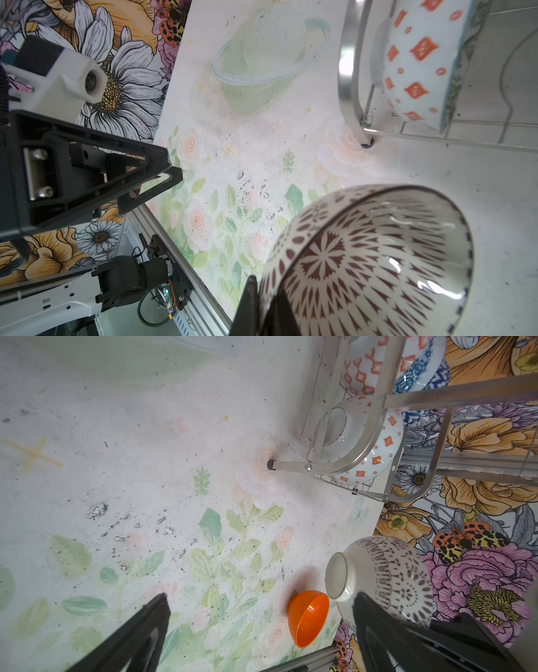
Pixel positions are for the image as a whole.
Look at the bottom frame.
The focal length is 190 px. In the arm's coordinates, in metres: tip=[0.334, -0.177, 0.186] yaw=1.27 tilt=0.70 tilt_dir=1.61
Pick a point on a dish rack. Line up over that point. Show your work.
Dish rack: at (466, 392)
Going straight down, the gripper lands at: (169, 513)
Offset right in the picture: about 0.165 m
Offset up in the picture: about 0.109 m
Picture right, in the arm's axes = (cos(yaw), sin(yaw)) = (cos(1.27), sin(1.27)) = (0.296, 0.955)
Picture up, in the arm's axes = (-sin(yaw), cos(yaw)) = (-0.955, 0.296)
Move = offset right * picture right + offset up * picture up = 0.165 * (0.296, 0.955) + 0.109 * (-0.955, 0.296) = (-0.055, 0.190) m
Target = tip + move = (0.334, -0.177) + (-0.055, 0.190) = (0.279, 0.013) m
Distance to move = sqrt((-0.055)^2 + 0.190^2) = 0.198 m
Lined up before moving (within 0.02 m)? 0.198 >= 0.02, so no
